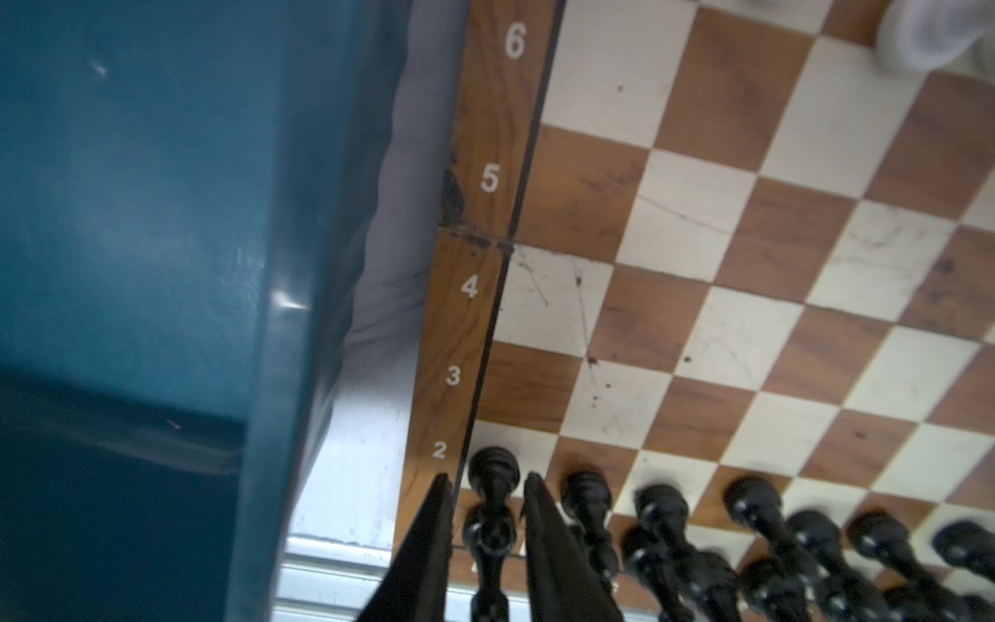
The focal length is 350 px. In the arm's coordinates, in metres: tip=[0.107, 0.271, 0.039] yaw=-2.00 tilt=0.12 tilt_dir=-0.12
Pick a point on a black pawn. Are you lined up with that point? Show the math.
Black pawn: at (585, 495)
Where the gripper would land: (483, 461)
Offset right in the picture ≈ 0.031 m
Offset up in the picture ≈ -0.009 m
Picture right, in the arm's axes = (cos(yaw), sin(yaw)) = (cos(-2.00), sin(-2.00)) = (-0.416, -0.909)
Picture up, in the arm's axes = (-sin(yaw), cos(yaw)) = (0.909, -0.416)
Move = offset right * picture right + offset up * picture up = 0.031 * (-0.416, -0.909) + (-0.009) * (0.909, -0.416) = (-0.021, -0.024) m
Goal = tip + move = (0.107, 0.271) + (-0.021, -0.024) = (0.086, 0.247) m
Length of the move = sqrt((-0.021)^2 + (-0.024)^2) = 0.032 m
Lined up (within 0.02 m)? 0.032 >= 0.02, so no
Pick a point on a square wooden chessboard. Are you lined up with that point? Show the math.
Square wooden chessboard: at (713, 288)
Where the gripper would land: (483, 461)
Offset right in the picture ≈ 0.058 m
Offset up in the picture ≈ 0.051 m
Picture right, in the arm's axes = (cos(yaw), sin(yaw)) = (cos(-2.00), sin(-2.00)) = (-0.416, -0.909)
Picture up, in the arm's axes = (-sin(yaw), cos(yaw)) = (0.909, -0.416)
Move = offset right * picture right + offset up * picture up = 0.058 * (-0.416, -0.909) + 0.051 * (0.909, -0.416) = (0.022, -0.074) m
Goal = tip + move = (0.107, 0.271) + (0.022, -0.074) = (0.129, 0.197) m
Length of the move = sqrt(0.022^2 + (-0.074)^2) = 0.077 m
Lined up (within 0.02 m)? 0.077 >= 0.02, so no
